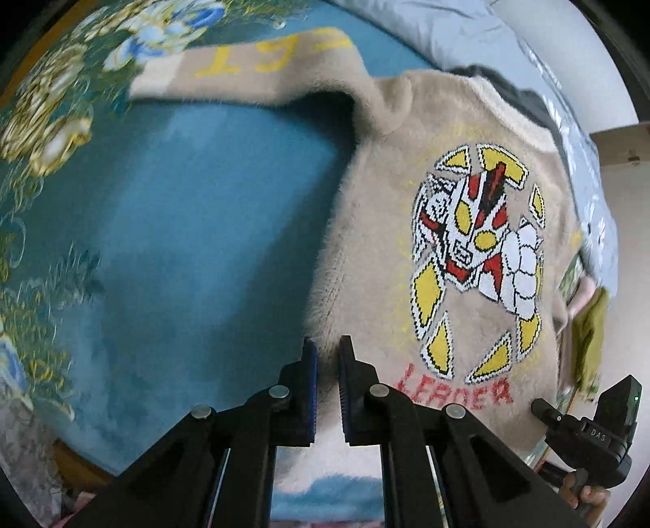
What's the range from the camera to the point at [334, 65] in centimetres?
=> Approximately 12.6 centimeters
